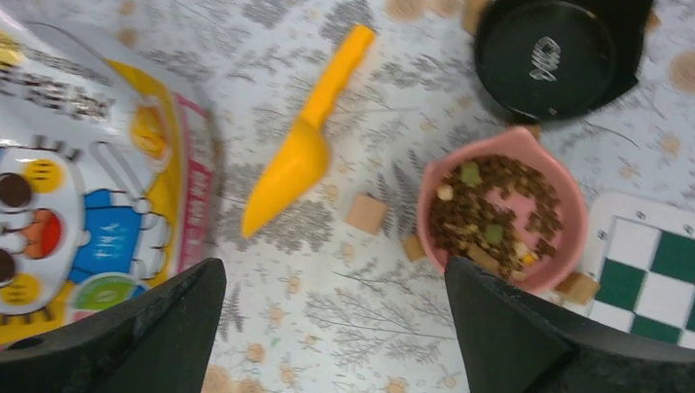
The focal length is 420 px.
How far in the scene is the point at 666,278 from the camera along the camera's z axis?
35.3cm

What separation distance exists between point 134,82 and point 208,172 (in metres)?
0.102

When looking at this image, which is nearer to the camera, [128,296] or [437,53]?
[128,296]

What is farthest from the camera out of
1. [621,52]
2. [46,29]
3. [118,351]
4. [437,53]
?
[437,53]

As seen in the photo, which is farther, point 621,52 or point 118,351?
point 621,52

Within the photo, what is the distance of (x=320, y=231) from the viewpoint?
412 mm

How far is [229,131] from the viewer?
0.445 metres

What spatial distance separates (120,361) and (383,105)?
0.371 meters

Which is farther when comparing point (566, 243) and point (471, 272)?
point (566, 243)

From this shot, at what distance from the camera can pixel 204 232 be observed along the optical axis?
0.433 meters

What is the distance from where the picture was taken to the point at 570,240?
1.093ft

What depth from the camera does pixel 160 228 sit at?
1.088ft

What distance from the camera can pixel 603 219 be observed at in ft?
1.203

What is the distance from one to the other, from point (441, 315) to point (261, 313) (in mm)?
174

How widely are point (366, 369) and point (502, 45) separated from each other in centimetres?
31.8

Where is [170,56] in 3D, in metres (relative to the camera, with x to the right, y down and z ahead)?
(-0.198, -0.156, 0.471)

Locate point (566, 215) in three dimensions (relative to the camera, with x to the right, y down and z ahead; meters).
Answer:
(0.177, 0.016, 0.342)

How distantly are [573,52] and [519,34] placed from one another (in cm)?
4.8

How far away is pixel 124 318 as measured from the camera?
8.7 cm

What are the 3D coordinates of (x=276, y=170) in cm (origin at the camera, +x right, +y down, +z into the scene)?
(-6.1, -2.2, 36.4)

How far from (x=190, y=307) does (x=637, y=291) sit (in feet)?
1.240

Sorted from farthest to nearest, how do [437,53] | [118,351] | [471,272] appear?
[437,53]
[471,272]
[118,351]

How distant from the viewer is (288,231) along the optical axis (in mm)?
418
